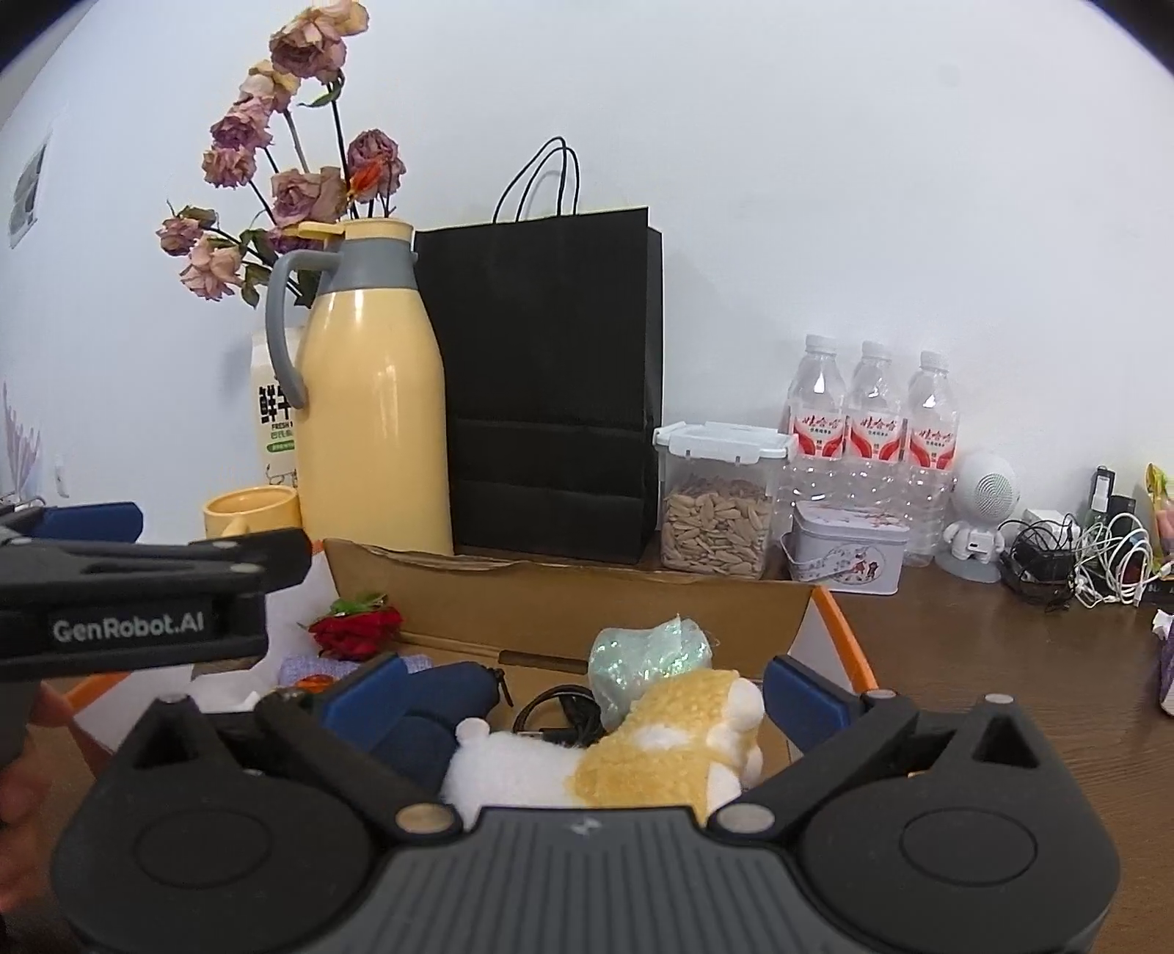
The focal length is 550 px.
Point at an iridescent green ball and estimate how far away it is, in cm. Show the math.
Pixel: (646, 654)
Edges: (591, 690), (696, 623)
Size in pixels = √((696 - 591)² + (690 - 623)²) = 125 px
Physical size ≈ 6.4 cm
Distance from the camera = focal length · physical size / size in pixels = 550 · 6.4 / 125 = 28.2 cm
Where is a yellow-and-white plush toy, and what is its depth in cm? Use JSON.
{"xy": [624, 756], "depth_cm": 16.8}
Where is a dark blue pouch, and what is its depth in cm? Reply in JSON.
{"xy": [441, 705], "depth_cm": 22.1}
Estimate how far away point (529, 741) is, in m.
0.196
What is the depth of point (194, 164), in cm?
62.5
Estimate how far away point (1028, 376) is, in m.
0.457
